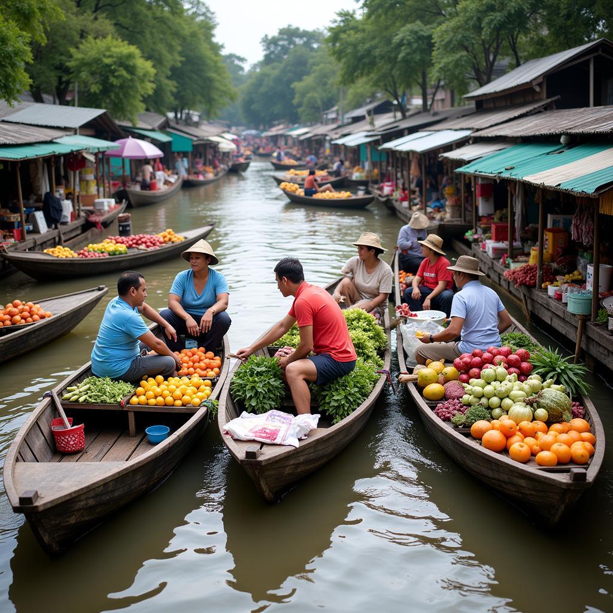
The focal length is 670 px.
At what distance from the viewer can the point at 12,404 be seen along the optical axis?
24.5 feet

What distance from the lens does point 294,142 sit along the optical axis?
77.4 meters

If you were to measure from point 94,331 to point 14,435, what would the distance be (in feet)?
12.4

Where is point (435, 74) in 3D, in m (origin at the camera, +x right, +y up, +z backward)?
(4.42, 7.95, -22.91)

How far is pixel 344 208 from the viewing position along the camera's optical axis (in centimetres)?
2478

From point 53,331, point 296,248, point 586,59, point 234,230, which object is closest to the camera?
point 53,331

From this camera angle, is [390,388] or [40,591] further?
[390,388]

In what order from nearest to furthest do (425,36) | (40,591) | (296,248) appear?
(40,591) → (296,248) → (425,36)

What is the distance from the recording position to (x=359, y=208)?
80.9 feet

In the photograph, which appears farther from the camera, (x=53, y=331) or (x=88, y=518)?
(x=53, y=331)

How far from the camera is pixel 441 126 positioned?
21156mm

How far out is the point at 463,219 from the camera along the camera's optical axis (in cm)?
1628

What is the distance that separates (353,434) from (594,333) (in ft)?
10.3

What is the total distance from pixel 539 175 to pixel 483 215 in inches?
233

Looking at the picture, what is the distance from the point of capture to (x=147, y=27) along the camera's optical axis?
31453 millimetres

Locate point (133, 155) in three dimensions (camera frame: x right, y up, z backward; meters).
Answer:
(-6.10, 5.34, -23.62)

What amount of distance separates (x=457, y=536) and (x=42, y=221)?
13.3 m

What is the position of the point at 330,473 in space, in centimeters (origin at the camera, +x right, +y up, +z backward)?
(21, -146, -585)

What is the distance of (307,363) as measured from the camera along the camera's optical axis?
582cm

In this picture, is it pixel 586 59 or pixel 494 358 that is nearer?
pixel 494 358

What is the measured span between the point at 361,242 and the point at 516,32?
16.2m

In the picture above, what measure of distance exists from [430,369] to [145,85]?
74.2 feet

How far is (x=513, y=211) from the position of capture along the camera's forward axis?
515 inches
